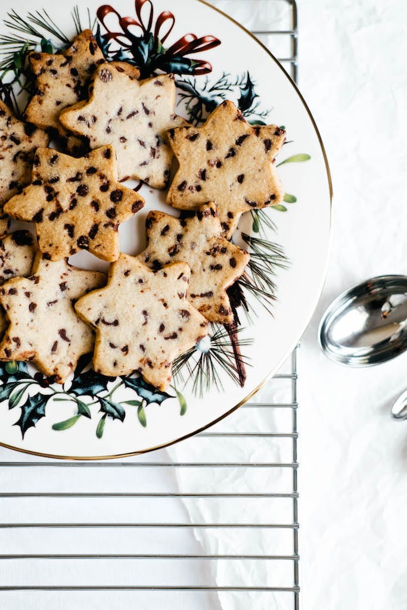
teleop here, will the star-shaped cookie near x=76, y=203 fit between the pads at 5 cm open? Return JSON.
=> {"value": false}
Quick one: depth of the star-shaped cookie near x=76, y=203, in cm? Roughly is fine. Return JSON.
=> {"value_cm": 45}
